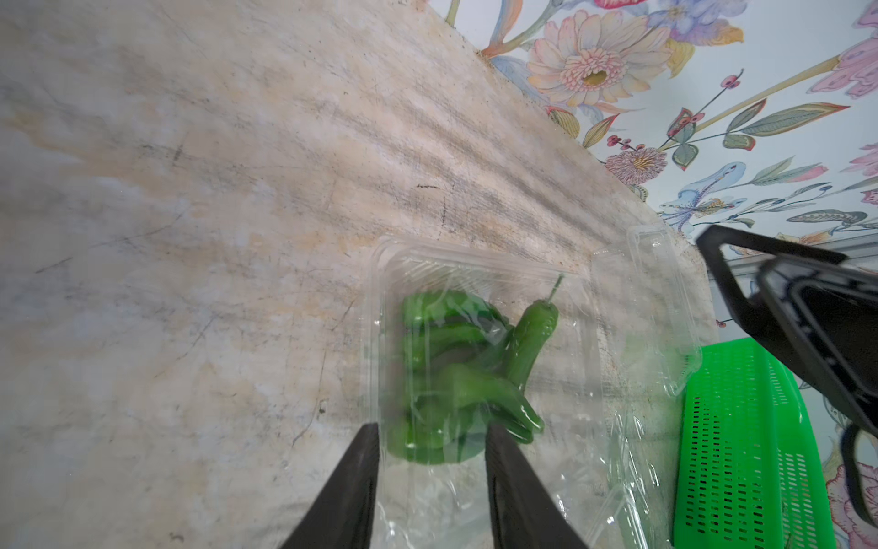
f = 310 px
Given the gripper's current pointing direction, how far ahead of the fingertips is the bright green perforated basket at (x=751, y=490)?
About 5.1 in.
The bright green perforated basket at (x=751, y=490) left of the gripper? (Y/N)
N.
